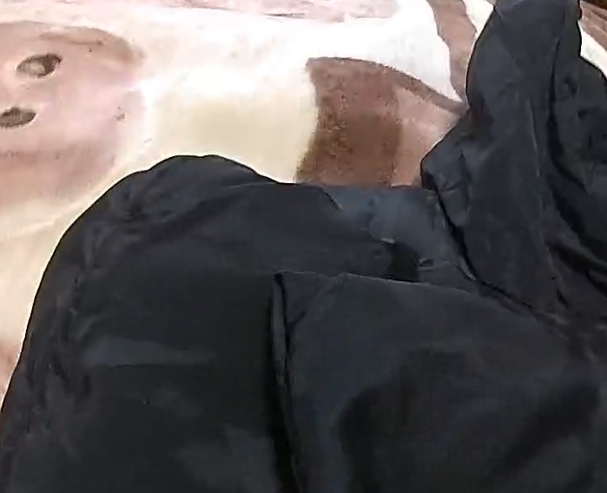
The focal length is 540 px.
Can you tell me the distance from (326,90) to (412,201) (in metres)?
0.14

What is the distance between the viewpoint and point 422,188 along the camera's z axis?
0.916 ft

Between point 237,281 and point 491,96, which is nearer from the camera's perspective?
point 237,281

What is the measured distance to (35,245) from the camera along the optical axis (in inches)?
9.62

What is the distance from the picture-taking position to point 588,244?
0.800 feet

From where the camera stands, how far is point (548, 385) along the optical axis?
0.463ft

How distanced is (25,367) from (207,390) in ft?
0.20

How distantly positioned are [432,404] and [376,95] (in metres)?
0.29

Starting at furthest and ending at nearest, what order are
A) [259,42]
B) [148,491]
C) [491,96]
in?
[259,42] → [491,96] → [148,491]

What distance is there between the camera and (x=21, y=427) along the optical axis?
5.10 inches

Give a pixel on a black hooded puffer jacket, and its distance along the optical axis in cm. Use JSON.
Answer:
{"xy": [535, 425], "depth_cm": 13.3}

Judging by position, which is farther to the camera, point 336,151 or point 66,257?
point 336,151

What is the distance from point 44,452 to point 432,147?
0.30 meters

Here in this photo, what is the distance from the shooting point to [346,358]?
12.9cm

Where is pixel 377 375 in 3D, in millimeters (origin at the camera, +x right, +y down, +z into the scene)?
(18, 31, 127)

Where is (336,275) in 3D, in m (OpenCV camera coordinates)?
(0.009, 0.008, 0.151)

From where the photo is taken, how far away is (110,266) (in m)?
0.15

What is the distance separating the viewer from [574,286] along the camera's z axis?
0.24 metres
